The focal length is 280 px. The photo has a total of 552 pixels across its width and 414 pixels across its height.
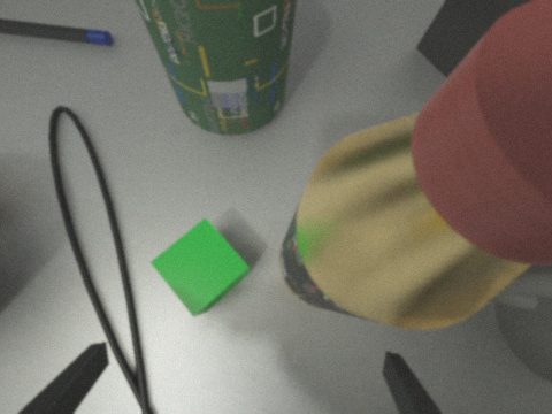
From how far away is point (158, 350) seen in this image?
0.151 meters

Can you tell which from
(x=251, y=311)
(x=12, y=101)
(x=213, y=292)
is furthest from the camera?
(x=12, y=101)

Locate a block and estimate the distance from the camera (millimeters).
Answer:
(200, 268), 133 millimeters

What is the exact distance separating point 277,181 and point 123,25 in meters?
0.169

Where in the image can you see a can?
(224, 59)

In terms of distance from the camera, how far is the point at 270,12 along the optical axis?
0.113 m

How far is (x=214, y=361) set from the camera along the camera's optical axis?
151mm

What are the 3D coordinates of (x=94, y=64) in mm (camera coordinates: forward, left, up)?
(202, 129, 101)

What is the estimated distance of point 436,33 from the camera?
0.202 meters

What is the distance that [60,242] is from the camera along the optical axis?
165 mm

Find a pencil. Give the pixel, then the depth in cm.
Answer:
(12, 27), 19.8 cm

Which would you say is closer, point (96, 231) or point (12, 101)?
point (96, 231)

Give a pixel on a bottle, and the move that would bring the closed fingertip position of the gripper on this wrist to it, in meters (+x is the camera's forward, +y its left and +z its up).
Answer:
(488, 169), offset (-0.060, -0.031, 0.051)

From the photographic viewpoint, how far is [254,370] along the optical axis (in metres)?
0.151

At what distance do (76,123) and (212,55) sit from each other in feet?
0.390

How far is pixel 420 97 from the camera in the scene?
8.19 inches

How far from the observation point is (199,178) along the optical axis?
0.181 metres

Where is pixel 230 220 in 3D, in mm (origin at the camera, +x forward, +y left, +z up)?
(174, 28, -8)

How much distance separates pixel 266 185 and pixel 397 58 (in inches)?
5.71

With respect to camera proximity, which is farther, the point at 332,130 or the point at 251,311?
the point at 332,130

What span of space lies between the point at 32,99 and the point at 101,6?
3.58 inches
